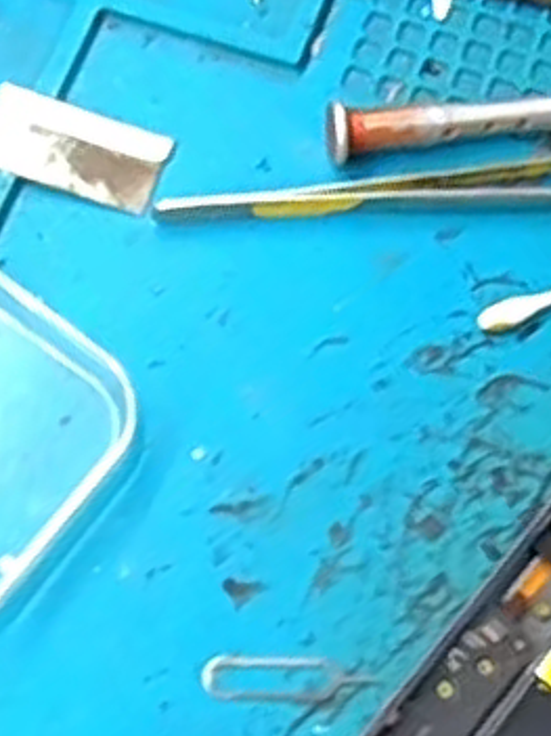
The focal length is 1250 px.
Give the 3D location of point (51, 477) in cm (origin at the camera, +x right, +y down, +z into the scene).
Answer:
(-4.4, 2.1, 24.7)

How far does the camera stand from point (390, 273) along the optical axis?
265 millimetres

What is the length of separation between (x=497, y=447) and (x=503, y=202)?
0.180ft

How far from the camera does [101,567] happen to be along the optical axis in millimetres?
242

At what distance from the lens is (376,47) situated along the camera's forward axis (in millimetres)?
286

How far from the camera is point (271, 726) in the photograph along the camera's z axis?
0.233 metres

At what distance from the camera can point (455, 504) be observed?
9.78 inches

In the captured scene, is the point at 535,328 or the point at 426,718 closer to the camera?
the point at 426,718

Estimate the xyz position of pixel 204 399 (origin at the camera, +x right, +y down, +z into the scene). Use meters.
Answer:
(-0.015, 0.006, 0.256)

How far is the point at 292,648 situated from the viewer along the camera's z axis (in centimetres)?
23.8

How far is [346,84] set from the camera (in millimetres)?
283

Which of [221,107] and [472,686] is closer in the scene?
[472,686]

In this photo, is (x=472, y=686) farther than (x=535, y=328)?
No

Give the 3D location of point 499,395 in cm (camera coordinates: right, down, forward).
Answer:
(4.6, 0.5, 25.7)

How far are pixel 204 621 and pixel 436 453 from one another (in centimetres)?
5.7

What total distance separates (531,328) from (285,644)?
83mm

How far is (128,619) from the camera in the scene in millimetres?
239

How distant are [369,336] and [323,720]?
0.077m

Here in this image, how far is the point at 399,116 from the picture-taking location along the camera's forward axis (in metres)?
0.267
